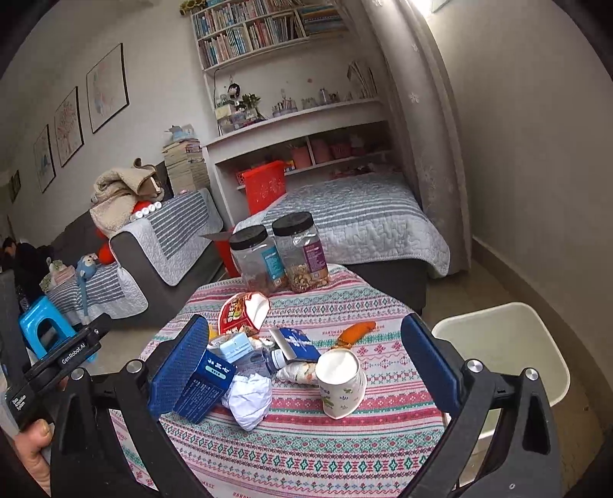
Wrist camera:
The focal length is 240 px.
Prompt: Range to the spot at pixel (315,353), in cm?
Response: Roughly 33.9 cm.

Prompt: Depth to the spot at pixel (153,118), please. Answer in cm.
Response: Roughly 119.8 cm.

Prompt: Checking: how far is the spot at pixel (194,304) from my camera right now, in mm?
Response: Roughly 591 mm.

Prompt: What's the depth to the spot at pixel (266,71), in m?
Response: Roughly 1.158 m.

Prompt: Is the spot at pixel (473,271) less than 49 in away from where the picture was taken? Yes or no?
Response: Yes.

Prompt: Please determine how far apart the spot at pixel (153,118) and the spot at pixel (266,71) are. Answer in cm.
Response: Roughly 84.6 cm.

